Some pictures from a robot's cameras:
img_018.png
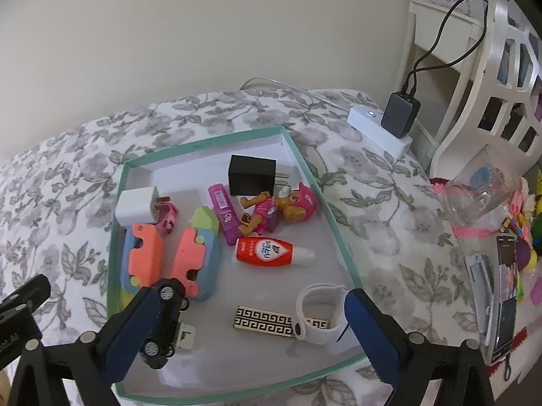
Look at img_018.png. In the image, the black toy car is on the left.
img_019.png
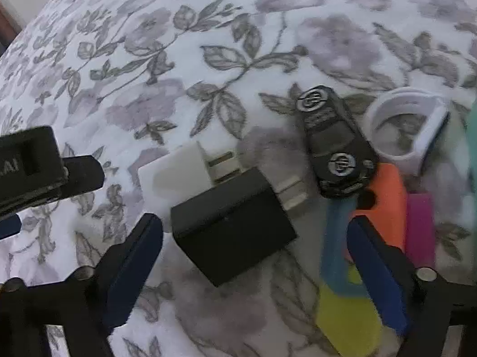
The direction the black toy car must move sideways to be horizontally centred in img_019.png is left.
